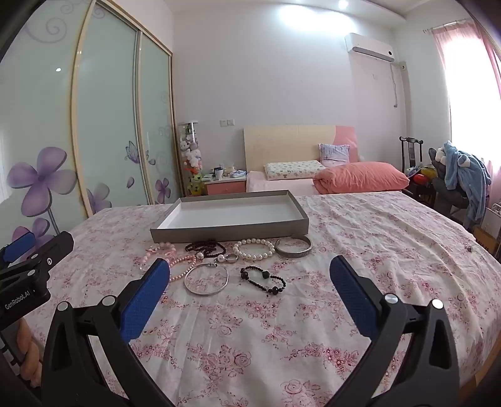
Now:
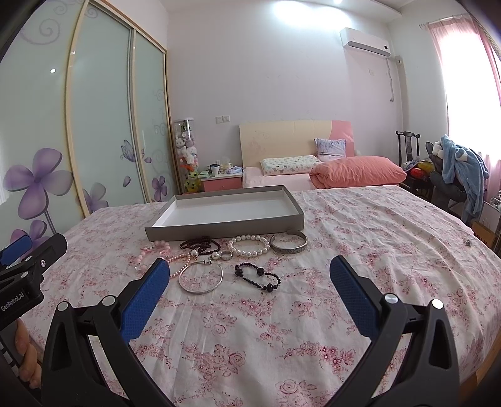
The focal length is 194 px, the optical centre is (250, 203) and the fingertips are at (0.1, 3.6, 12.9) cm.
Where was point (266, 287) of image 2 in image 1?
[272, 290]
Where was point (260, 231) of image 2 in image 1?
[265, 234]
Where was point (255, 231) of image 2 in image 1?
[261, 234]
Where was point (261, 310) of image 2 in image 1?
[266, 312]
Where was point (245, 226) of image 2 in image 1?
[250, 229]
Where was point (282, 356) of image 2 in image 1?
[287, 357]
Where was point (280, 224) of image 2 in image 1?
[284, 229]
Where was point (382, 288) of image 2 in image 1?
[384, 291]
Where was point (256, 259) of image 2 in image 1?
[262, 262]
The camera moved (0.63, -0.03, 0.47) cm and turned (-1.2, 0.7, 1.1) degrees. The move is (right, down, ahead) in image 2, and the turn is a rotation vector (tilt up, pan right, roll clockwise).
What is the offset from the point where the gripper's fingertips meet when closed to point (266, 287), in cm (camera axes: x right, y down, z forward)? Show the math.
In image 1: (272, 290)
Lens distortion: small
With the camera's turn undone = (272, 290) rotated by (1.2, -0.7, -1.1) degrees = (271, 285)
Disparity in x = 271 − 266 = 5 px, too small to triangulate
Estimated depth ≈ 23.1 cm
Right of the camera ≈ 2.1 cm
Down from the camera ≈ 10.8 cm
From the fingertips = (right, down, depth) − fingertips = (2.1, 10.8, 23.1) − (0.1, 3.6, 12.9) = (2.0, 7.2, 10.2) cm
Between the fingers? no
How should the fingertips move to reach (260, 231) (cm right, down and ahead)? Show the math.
In image 1: (265, 234)
Lens distortion: small
With the camera's turn undone = (265, 234) rotated by (1.2, -0.7, -1.1) degrees = (263, 230)
Disparity in x = 263 − 260 = 3 px, too small to triangulate
Estimated depth ≈ 36.1 cm
Right of the camera = (x − centre x) × depth ÷ focal length = (260 − 250) × 36.1 ÷ 194 = 1.9 cm
Down from the camera = (y − centre y) × depth ÷ focal length = (231 − 203) × 36.1 ÷ 194 = 5.2 cm
From the fingertips = (right, down, depth) − fingertips = (1.9, 5.2, 36.1) − (0.1, 3.6, 12.9) = (1.8, 1.6, 23.2) cm
Between the fingers? no
